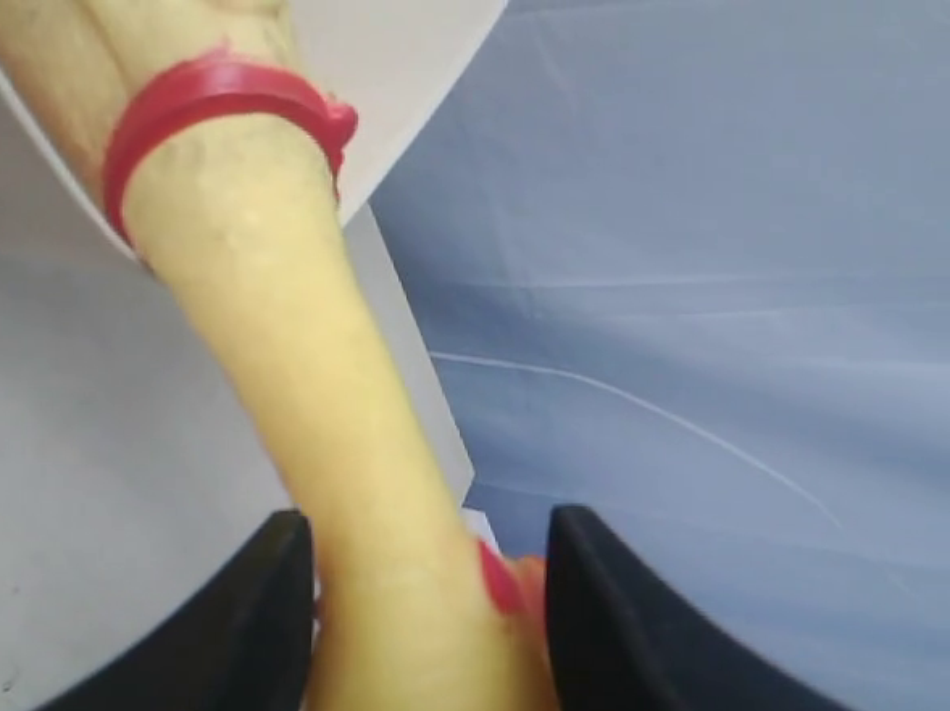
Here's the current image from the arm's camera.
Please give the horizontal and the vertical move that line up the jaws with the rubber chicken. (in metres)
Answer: right: 0.000, down: 0.003
